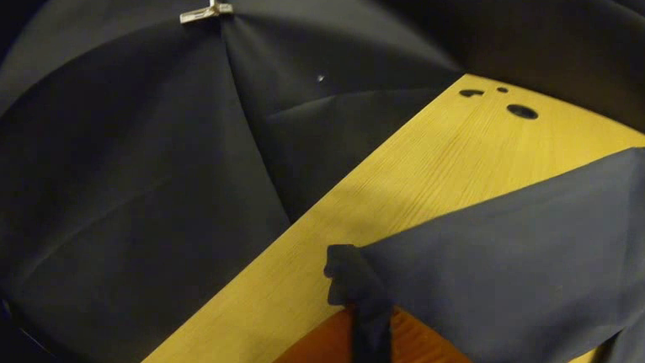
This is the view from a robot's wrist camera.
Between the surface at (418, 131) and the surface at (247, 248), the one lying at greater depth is the surface at (247, 248).
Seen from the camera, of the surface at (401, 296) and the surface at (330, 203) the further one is the surface at (330, 203).
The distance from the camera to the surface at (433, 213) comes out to 21 cm.
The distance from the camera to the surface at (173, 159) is 45 cm.
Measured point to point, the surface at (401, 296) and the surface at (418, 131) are 24 cm apart.
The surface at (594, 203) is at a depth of 17 cm.
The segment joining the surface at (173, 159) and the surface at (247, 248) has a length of 28 cm.
